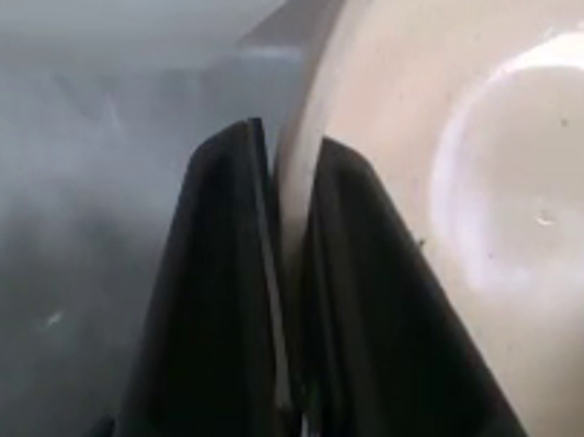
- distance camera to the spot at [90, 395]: 29.2 inches
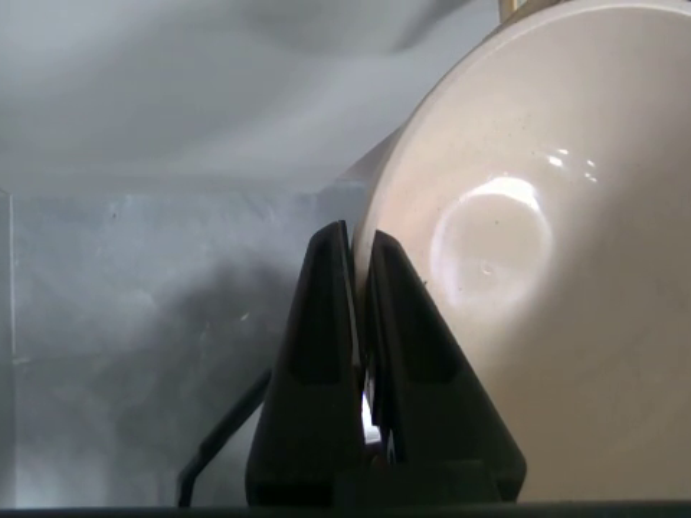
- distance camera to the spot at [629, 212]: 6.7 inches
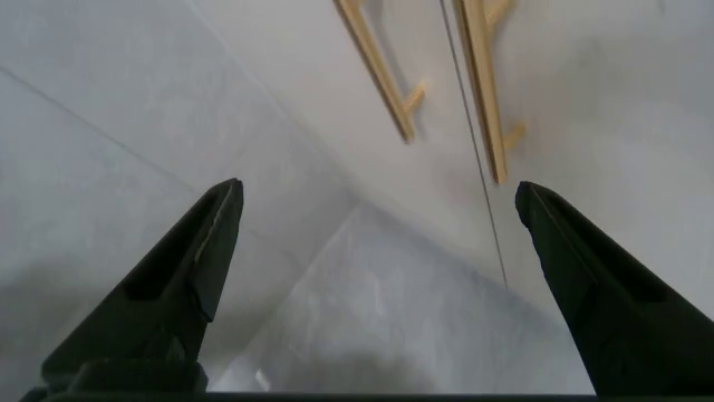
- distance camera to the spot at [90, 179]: 20.1 inches
